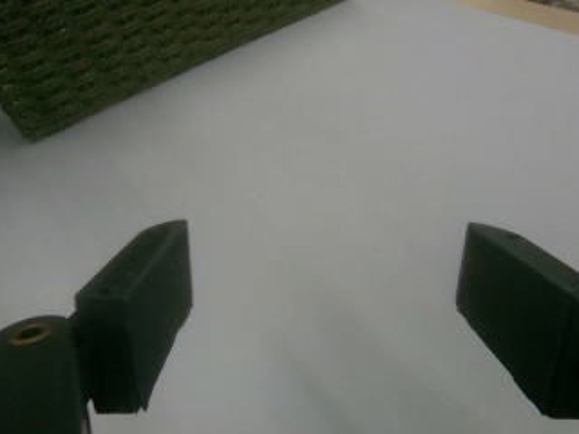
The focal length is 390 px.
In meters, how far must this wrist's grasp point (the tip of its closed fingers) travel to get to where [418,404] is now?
0.105

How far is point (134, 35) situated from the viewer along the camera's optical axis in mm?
333

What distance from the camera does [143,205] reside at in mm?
267

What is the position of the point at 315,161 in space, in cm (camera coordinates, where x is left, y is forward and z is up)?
(-1.8, 27.7, 3.9)

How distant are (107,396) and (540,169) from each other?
0.272 meters

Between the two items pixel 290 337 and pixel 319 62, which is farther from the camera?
pixel 319 62

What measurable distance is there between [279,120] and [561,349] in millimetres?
272

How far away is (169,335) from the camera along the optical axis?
84mm

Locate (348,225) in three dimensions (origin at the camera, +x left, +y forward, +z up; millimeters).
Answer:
(-35, 237, -5)

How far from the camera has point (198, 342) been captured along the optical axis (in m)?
0.198

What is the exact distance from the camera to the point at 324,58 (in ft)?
1.221

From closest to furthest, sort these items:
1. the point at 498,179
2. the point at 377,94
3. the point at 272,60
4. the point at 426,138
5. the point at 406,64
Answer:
the point at 498,179
the point at 426,138
the point at 377,94
the point at 406,64
the point at 272,60

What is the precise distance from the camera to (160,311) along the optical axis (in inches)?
3.13

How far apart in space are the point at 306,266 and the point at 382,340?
0.057 meters

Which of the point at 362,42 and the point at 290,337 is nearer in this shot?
the point at 290,337

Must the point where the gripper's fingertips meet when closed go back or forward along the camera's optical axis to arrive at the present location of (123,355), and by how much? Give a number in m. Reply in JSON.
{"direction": "back", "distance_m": 0.045}

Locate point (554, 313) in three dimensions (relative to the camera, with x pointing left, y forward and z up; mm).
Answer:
(-47, 69, -17)

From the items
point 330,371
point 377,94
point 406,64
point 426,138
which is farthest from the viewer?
point 406,64

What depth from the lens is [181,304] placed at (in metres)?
0.092

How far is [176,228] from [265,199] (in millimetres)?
166

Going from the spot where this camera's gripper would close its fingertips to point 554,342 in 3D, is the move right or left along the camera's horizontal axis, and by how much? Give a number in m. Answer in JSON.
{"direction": "right", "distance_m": 0.038}

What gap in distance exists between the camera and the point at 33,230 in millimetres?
262

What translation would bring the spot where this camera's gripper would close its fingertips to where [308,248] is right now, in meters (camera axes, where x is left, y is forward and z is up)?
(-0.002, 0.117, -0.012)

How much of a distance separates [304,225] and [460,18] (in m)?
0.304

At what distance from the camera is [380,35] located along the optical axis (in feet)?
1.282

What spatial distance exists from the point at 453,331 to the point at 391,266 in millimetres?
45

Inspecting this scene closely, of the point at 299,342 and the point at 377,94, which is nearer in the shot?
the point at 299,342
